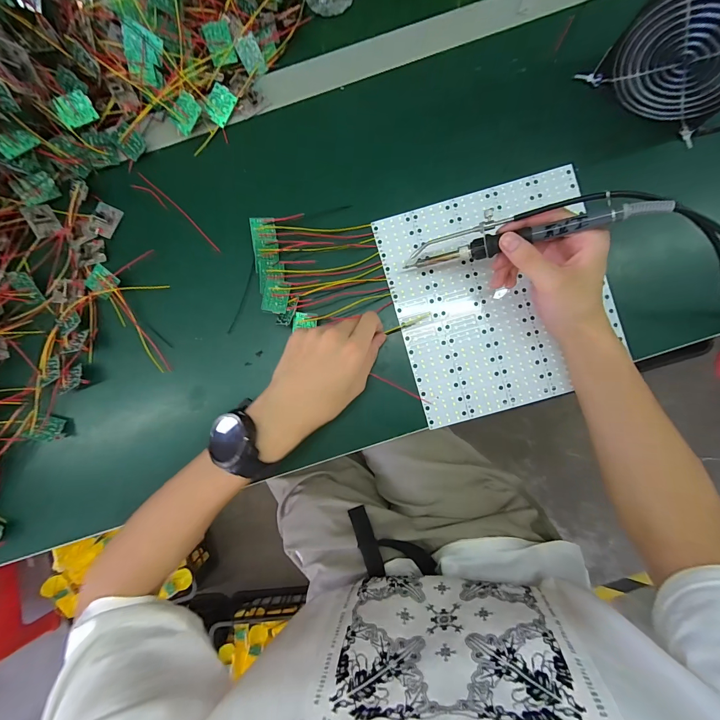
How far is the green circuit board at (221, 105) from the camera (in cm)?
36.5
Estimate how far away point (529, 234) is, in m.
0.290
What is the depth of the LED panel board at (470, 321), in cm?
36.0
